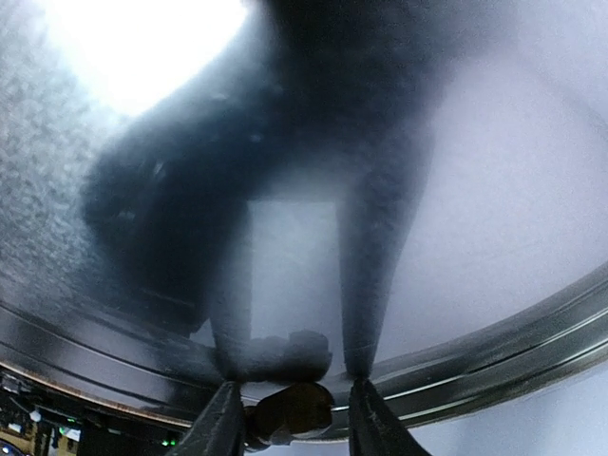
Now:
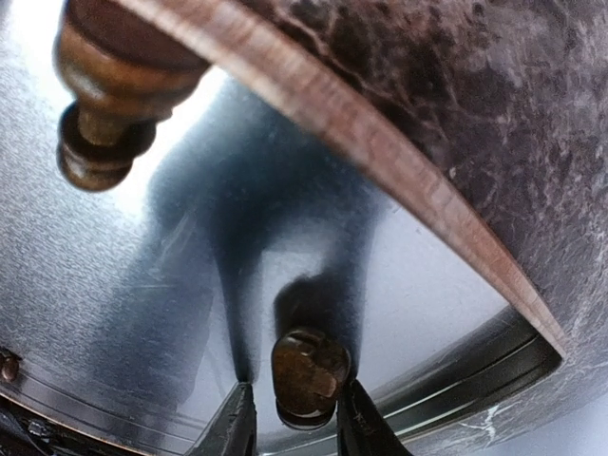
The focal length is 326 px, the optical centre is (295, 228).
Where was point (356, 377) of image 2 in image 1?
on the gripper
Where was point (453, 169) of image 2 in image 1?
moved
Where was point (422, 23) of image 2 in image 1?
out of view
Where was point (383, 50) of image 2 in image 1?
moved
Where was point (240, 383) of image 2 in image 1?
on the gripper
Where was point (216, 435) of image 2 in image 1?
on the gripper
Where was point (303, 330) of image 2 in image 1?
moved
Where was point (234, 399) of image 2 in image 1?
on the gripper
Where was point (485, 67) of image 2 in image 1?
out of view
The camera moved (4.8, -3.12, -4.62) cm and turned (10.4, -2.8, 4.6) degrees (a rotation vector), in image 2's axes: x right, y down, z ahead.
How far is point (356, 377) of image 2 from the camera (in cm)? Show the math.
Same point in image 1: it moves with the camera, so can't triangulate
Estimated depth ≈ 9.1 cm
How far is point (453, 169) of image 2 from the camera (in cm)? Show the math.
Same point in image 1: it moved, so can't triangulate
Estimated depth ≈ 4.8 cm
